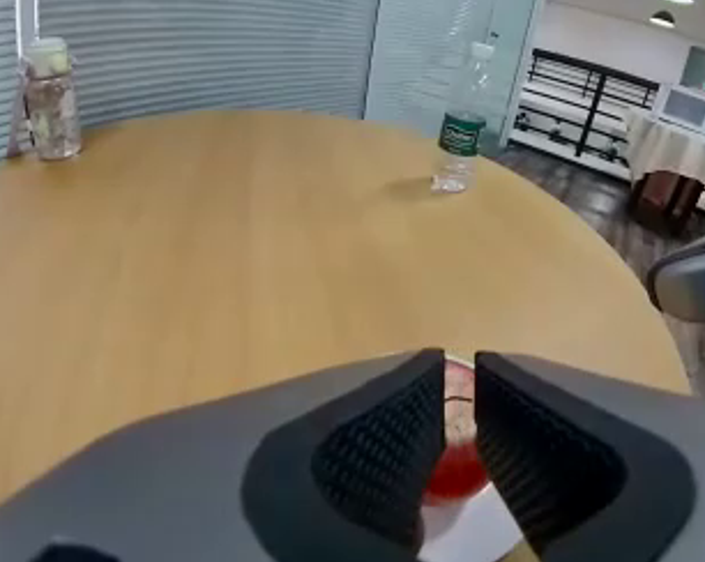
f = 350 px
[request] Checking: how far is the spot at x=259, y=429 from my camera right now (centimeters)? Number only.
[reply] 8
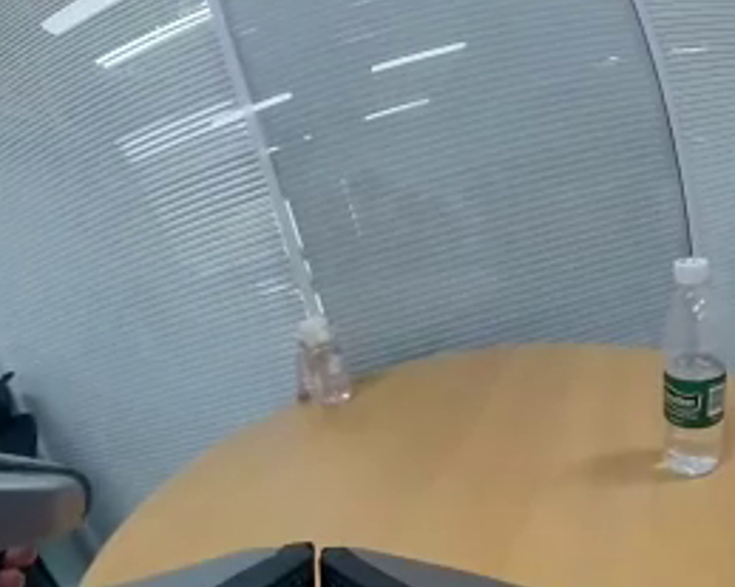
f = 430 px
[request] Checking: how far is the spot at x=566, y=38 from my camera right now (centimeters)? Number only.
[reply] 100
